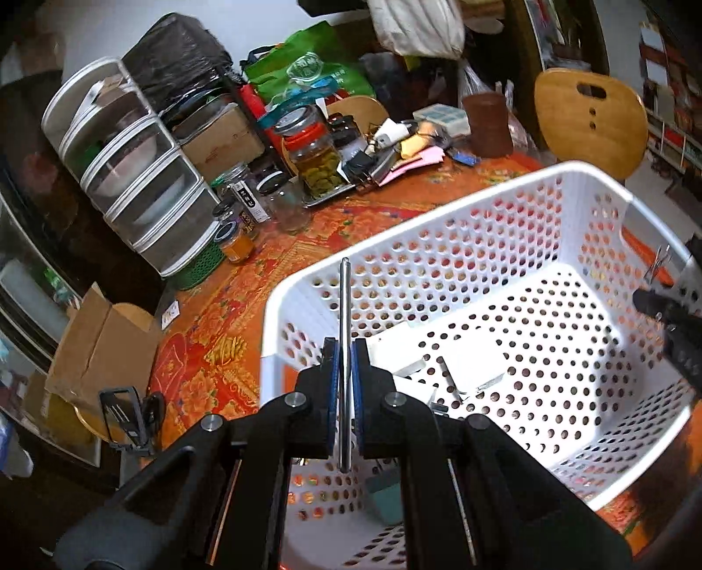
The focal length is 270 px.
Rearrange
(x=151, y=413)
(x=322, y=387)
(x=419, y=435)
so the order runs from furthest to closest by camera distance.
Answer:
1. (x=151, y=413)
2. (x=322, y=387)
3. (x=419, y=435)

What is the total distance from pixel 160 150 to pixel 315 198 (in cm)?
37.3

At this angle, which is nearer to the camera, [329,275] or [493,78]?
[329,275]

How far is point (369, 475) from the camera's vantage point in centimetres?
18.5

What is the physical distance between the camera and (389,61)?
0.80 m

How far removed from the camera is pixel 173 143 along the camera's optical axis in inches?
18.36

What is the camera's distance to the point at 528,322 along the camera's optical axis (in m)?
0.21

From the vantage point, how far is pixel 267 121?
0.86 meters

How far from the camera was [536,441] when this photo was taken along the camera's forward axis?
0.14 meters

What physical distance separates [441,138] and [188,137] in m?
0.81

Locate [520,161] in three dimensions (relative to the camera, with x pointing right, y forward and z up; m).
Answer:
(0.326, 0.385, 0.211)

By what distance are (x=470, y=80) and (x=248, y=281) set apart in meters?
0.80

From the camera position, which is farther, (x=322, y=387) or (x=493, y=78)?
(x=493, y=78)

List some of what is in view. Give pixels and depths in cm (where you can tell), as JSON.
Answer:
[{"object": "metal rod", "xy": [345, 333]}, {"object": "white basket", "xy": [438, 228], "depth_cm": 20.1}]

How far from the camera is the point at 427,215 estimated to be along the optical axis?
198mm

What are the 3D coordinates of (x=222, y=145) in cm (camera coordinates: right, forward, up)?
(-41.7, 78.6, 45.0)

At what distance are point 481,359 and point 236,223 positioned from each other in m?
0.48

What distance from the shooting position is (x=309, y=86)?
785 mm
